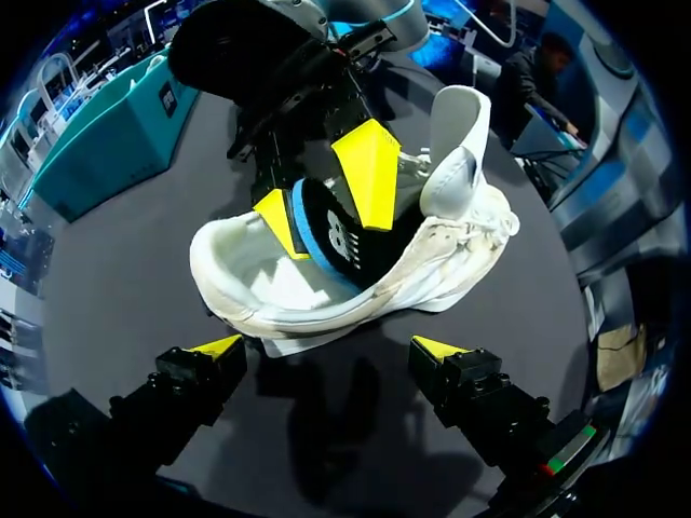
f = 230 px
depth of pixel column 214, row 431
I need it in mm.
140 millimeters
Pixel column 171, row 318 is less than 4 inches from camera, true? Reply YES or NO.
NO
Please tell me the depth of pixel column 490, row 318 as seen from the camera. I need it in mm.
198 millimeters
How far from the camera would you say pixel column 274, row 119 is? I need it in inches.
4.5 inches
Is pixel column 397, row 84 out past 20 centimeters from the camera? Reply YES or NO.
YES
